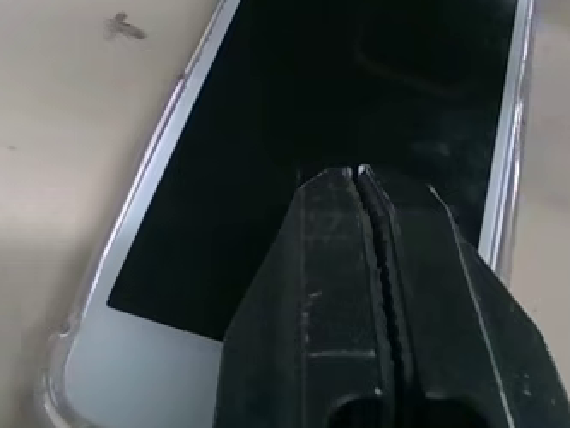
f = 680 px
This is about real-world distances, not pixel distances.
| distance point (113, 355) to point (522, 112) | 8.2cm |
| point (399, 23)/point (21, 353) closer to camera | point (21, 353) |
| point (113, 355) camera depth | 9.3cm |
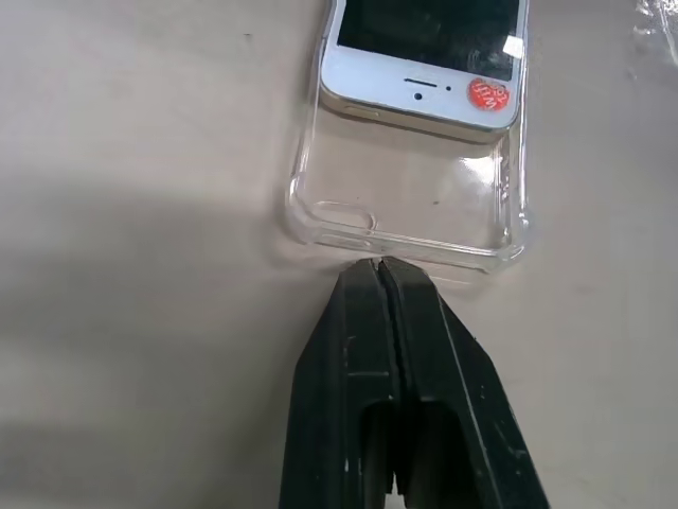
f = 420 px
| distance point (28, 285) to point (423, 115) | 10.2cm |
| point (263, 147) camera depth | 10.7cm |
